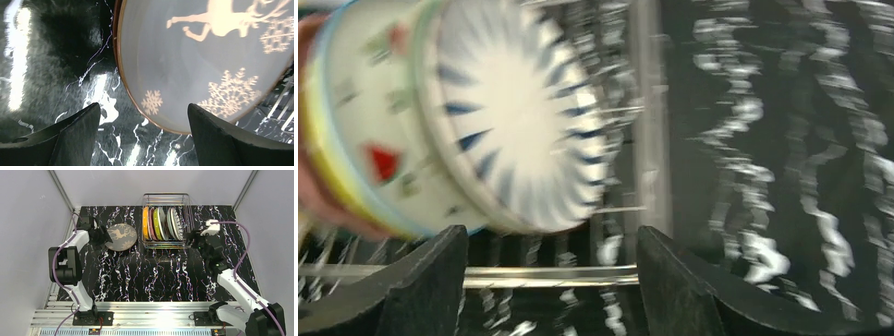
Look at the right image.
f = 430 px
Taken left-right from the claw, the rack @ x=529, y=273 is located 0.021 m left.
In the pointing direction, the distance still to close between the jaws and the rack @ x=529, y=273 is 0.102 m.
